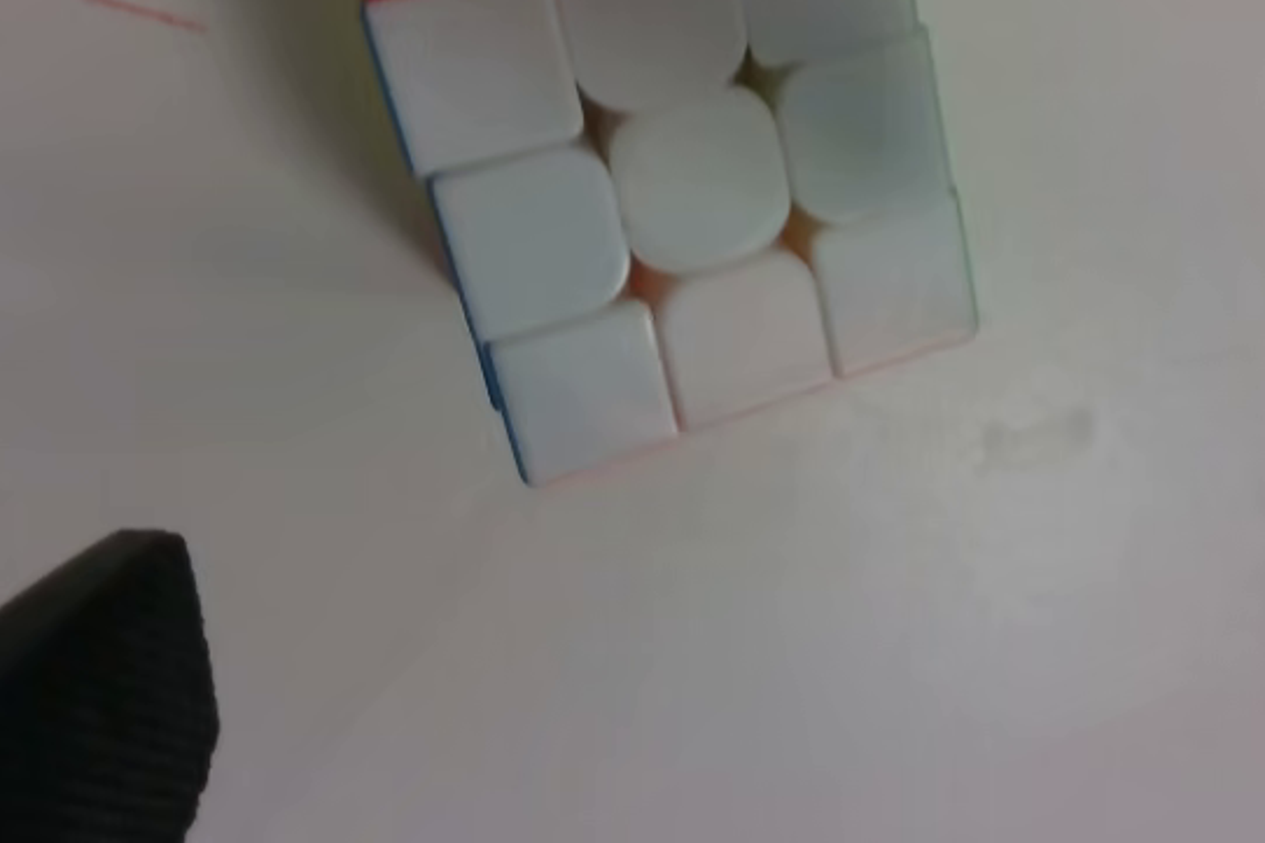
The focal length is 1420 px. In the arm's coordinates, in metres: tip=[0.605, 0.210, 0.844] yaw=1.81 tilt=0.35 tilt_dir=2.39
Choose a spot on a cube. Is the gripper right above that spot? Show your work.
Cube: at (533, 234)
Where the gripper would land: (659, 456)
Gap right in the picture ≈ -0.013 m
Gap up in the picture ≈ 0.027 m
Picture right, in the arm's axes = (cos(yaw), sin(yaw)) = (cos(1.81), sin(1.81)) = (-0.237, 0.972)
Picture up, in the arm's axes = (-sin(yaw), cos(yaw)) = (-0.972, -0.237)
Move = gap right * picture right + gap up * picture up = -0.013 * (-0.237, 0.972) + 0.027 * (-0.972, -0.237) = (-0.023, -0.019) m
Target = tip + move = (0.605, 0.210) + (-0.023, -0.019) = (0.582, 0.191) m
Length of the move = sqrt((-0.023)^2 + (-0.019)^2) = 0.030 m
Lined up (within 0.02 m)? 0.030 >= 0.02, so no
